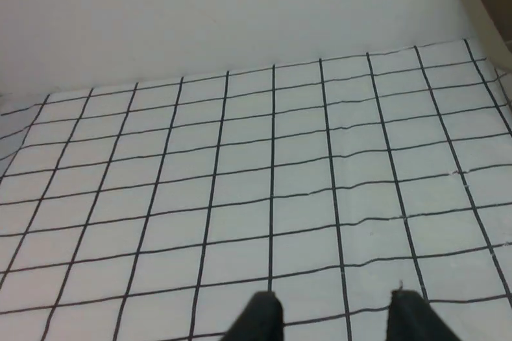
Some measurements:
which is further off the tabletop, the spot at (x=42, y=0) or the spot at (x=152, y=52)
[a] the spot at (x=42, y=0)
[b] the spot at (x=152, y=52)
[a]
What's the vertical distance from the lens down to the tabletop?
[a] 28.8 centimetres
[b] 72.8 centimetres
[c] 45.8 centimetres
[a]
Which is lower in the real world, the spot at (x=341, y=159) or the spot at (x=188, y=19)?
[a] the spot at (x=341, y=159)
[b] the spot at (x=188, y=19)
[a]
